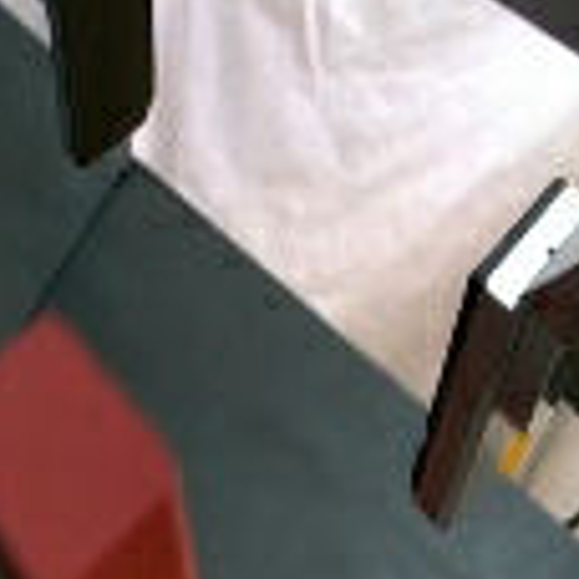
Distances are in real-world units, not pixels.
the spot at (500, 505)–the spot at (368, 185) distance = 27.3 centimeters.
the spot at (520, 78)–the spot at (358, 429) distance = 27.7 centimeters.
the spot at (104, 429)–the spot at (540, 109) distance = 57.0 centimeters.
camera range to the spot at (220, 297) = 57.0 centimeters.
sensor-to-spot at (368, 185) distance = 68.6 centimeters.
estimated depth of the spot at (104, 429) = 12.9 centimeters.
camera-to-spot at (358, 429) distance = 50.1 centimeters.
